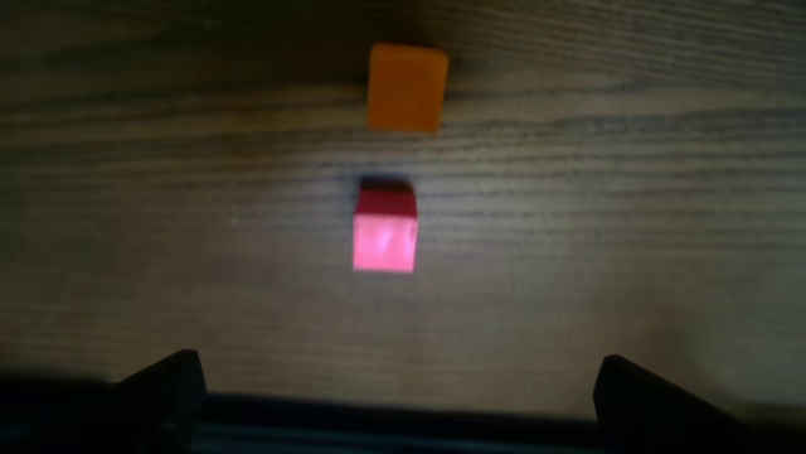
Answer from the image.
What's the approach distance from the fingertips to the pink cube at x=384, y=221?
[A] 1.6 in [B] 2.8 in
[B] 2.8 in
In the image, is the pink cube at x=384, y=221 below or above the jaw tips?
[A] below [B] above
[B] above
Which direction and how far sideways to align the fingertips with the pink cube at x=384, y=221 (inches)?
Left by 0.3 in
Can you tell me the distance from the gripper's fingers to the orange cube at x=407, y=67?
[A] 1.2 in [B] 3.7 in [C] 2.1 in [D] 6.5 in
[B] 3.7 in
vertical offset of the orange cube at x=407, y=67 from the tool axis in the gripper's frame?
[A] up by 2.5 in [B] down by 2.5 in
[A] up by 2.5 in
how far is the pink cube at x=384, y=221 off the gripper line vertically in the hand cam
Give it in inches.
Up by 0.3 in
